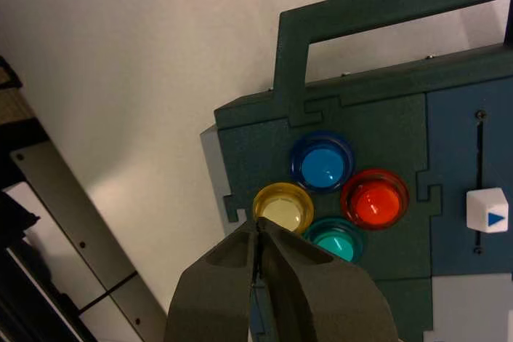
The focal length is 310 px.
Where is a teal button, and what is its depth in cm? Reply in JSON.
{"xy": [334, 239], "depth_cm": 16.0}
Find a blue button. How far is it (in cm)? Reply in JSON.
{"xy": [321, 162], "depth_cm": 14.8}
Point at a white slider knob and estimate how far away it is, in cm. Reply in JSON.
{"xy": [487, 209], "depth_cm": 13.5}
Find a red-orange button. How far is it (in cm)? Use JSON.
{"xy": [374, 200], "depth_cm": 14.8}
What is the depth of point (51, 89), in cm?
26.5
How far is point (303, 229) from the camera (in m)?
0.17
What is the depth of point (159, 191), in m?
0.28
